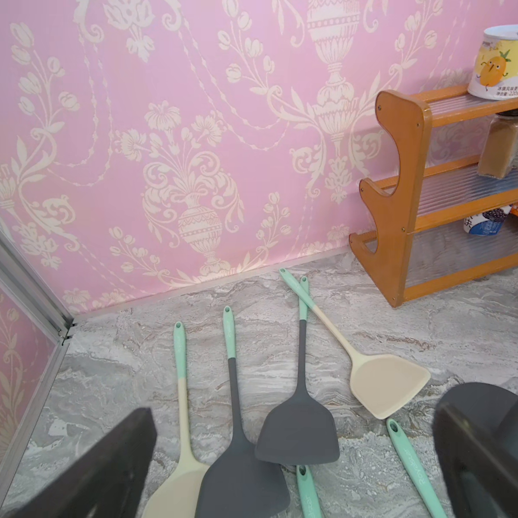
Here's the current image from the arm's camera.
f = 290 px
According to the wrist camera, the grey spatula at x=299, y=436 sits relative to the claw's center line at 24.8 cm down.
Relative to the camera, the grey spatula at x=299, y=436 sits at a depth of 34.5 cm.
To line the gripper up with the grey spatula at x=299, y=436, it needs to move 0.5 cm to the right.
